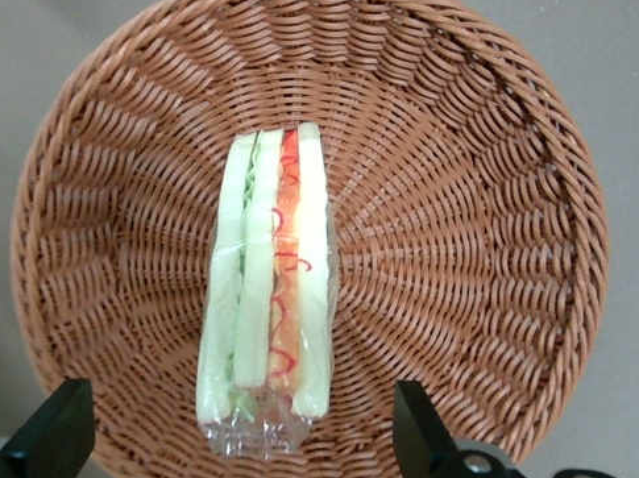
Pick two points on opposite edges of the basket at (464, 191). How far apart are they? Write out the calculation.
Real size ≈ 29.1 cm
Opposite edges: (33, 363), (575, 126)
Size in the image = sqrt((575 - 33)^2 + (363 - 126)^2) = 592 px
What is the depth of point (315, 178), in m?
0.241
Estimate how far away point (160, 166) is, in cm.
29.0
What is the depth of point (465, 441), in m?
0.181
